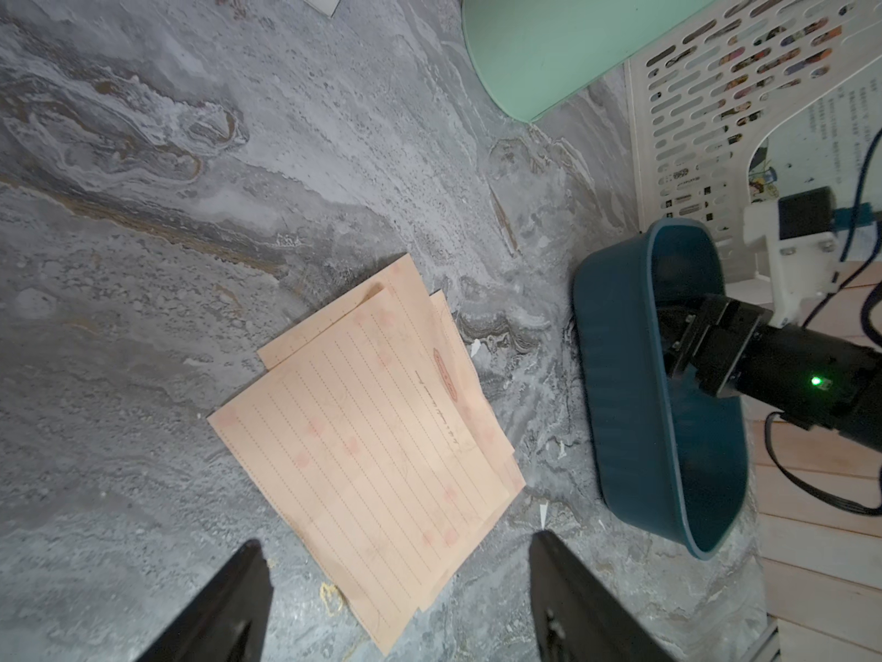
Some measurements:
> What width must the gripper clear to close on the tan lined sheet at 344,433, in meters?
0.107 m.
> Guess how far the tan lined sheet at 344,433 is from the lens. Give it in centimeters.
18.8 cm.
